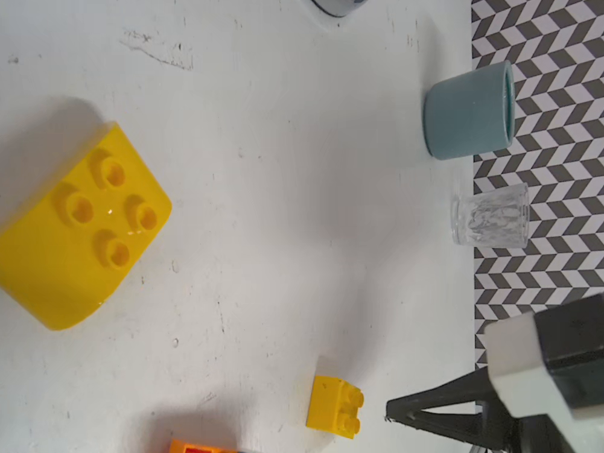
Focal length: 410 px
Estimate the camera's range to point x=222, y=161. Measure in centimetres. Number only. 20.2
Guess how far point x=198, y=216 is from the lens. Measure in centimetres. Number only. 18.3
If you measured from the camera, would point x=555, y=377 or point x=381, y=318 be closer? point x=555, y=377
